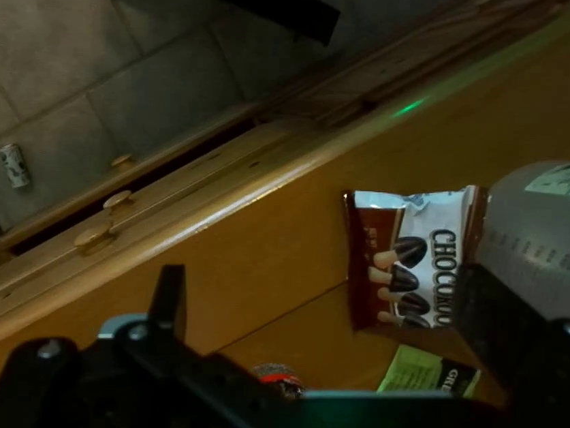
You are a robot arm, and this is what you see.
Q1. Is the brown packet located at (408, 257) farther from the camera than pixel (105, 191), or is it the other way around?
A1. Pixel (105, 191)

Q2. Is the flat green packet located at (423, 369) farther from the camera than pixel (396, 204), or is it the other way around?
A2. The flat green packet located at (423, 369)

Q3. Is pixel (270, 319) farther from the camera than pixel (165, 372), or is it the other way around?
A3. Pixel (270, 319)

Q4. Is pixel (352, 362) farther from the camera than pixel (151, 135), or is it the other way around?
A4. Pixel (151, 135)

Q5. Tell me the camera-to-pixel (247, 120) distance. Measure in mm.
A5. 878 millimetres

